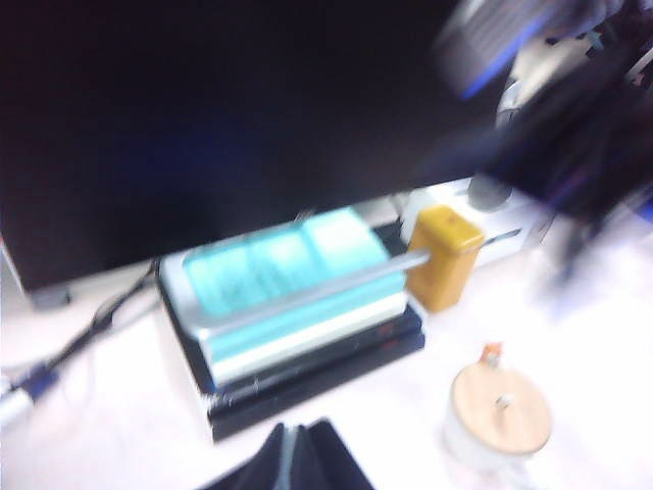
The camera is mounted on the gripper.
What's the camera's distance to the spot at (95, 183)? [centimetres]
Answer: Its depth is about 36 cm.
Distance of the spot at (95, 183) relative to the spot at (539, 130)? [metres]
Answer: I get 0.32 m.
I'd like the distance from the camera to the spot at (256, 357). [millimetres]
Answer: It's about 513 mm away.
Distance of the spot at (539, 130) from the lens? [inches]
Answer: The camera is 8 in from the spot at (539, 130).
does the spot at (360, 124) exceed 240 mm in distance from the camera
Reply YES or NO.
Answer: YES
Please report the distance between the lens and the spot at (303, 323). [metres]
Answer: That's 0.53 m.
